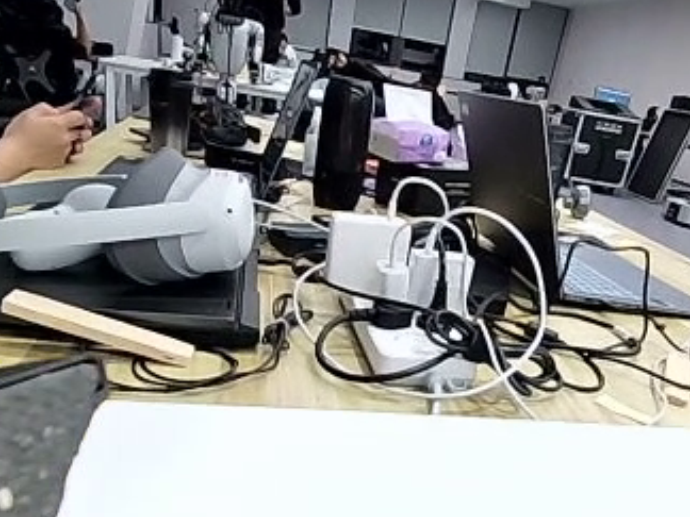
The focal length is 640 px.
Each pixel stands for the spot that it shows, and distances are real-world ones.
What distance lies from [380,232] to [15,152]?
735mm

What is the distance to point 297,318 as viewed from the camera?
2.085 ft

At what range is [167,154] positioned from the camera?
25.26 inches

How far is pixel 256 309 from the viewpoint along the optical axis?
61.0 cm

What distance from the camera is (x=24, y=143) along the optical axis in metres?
1.11

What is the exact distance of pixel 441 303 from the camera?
59.7 centimetres

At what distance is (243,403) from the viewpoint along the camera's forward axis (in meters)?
0.48

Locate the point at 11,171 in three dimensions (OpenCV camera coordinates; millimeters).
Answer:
(-508, -126, 1083)

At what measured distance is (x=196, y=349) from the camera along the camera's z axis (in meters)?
0.55

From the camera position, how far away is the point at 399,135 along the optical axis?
1227mm

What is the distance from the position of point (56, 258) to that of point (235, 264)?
0.15 m

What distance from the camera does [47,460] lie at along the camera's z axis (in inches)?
3.13

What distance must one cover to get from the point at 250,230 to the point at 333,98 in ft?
1.91

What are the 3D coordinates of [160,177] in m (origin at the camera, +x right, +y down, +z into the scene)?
(-0.161, -0.068, 0.609)

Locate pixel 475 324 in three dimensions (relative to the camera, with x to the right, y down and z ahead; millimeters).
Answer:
(115, 57, 555)

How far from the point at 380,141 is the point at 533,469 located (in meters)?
0.91
